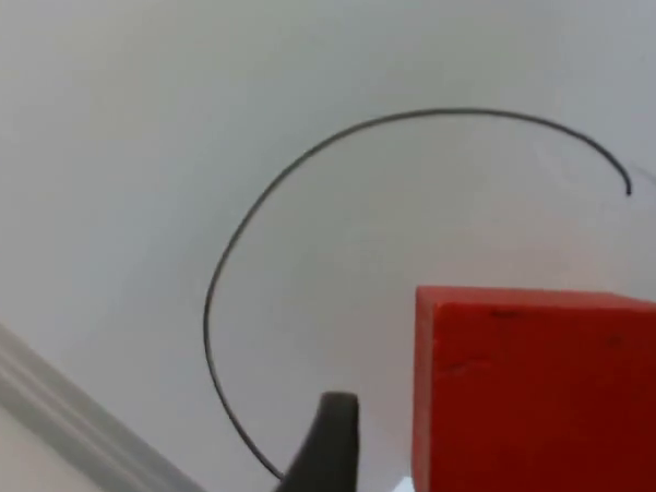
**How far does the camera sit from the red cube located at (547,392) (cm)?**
11

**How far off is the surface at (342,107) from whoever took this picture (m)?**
0.17

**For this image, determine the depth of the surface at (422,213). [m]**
0.17

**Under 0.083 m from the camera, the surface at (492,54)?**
nope

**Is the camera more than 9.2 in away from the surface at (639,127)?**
nope

